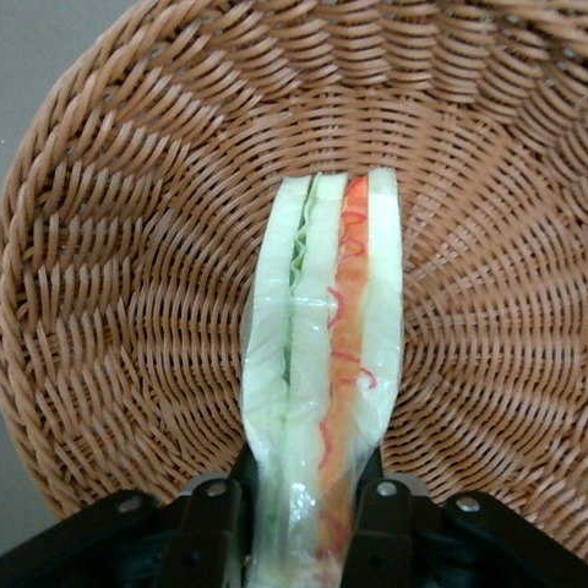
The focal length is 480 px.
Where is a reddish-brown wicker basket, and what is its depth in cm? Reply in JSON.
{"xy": [544, 282], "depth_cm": 21.2}
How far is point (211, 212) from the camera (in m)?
0.213
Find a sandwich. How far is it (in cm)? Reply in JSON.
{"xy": [325, 369], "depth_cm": 14.4}
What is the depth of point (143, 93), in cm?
17.6
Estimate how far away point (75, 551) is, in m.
0.094
